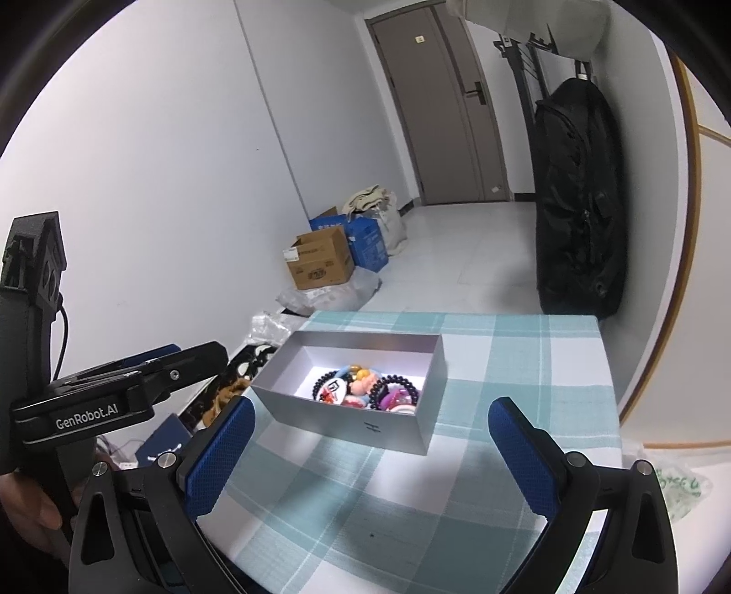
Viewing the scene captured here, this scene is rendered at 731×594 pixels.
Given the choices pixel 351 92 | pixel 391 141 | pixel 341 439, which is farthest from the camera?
pixel 391 141

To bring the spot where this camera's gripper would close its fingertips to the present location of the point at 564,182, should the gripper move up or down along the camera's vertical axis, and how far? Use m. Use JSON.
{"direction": "up", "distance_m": 0.229}

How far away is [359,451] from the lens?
245mm

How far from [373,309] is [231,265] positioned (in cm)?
65.6

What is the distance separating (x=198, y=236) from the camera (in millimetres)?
925

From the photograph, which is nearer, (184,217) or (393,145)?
(184,217)

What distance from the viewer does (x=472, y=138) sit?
1.90m

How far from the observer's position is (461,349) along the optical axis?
32.3 cm

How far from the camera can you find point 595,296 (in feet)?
1.12

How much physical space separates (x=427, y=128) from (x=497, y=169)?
0.70 metres

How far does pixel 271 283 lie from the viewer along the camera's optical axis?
1259mm

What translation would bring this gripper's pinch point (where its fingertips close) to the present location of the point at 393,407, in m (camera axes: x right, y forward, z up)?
(0.019, 0.133, -0.051)

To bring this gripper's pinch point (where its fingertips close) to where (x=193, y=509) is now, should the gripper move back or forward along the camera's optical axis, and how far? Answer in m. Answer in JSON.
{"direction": "back", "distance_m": 0.078}

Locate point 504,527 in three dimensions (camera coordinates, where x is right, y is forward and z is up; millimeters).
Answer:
(96, 146, -154)

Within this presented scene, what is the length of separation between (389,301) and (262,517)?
1116mm

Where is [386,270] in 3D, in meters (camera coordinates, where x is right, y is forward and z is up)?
(0.075, 1.549, 0.258)

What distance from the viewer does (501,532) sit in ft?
0.47

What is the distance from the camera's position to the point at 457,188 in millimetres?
2255

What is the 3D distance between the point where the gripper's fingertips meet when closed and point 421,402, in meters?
0.09

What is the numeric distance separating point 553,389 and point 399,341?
0.17 metres

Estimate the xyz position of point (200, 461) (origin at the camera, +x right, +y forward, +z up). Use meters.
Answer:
(-0.049, 0.062, -0.041)

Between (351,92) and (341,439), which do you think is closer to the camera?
(341,439)

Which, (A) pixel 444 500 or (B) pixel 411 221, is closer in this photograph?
(A) pixel 444 500

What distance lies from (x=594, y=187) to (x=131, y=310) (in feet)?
4.14

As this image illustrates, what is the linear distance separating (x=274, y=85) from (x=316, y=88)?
359 millimetres

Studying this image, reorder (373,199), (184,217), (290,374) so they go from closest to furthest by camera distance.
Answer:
(290,374)
(184,217)
(373,199)

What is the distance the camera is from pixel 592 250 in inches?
12.78
